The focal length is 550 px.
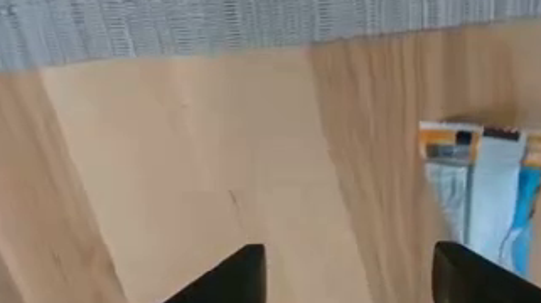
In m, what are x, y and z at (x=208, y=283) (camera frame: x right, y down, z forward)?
(-0.010, 0.021, 0.085)

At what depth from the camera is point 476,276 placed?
8.5 centimetres

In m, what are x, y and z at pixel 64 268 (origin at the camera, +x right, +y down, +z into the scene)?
(-0.086, 0.049, 0.232)

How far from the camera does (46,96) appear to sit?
20.0cm

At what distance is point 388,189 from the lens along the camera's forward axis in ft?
0.677

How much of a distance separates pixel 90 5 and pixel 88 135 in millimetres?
47

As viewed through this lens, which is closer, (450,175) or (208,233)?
(450,175)

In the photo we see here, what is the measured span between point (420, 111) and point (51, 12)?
5.10 inches

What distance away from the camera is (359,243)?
0.218m

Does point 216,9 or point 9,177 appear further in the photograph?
point 9,177

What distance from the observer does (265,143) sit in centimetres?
20.2

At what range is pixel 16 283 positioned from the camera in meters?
0.238

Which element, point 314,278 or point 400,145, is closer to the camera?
point 400,145

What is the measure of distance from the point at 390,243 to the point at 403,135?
48 mm

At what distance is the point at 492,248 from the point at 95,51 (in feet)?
0.521

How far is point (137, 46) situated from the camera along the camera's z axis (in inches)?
7.45

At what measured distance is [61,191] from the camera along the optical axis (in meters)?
0.216

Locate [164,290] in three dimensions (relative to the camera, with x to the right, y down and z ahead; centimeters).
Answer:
(-4.5, 6.0, 23.4)

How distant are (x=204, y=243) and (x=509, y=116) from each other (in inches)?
4.99

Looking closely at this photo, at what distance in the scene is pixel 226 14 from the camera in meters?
0.182

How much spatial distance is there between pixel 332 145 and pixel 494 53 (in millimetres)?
64
